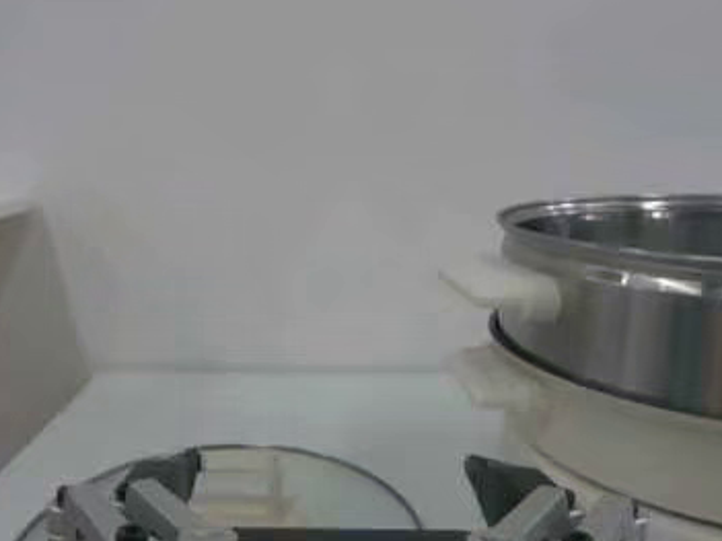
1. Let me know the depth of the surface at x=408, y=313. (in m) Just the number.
0.769
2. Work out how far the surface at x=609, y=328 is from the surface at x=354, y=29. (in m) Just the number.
0.480
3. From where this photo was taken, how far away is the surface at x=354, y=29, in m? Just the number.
0.713
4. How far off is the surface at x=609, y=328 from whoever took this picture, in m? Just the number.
0.343
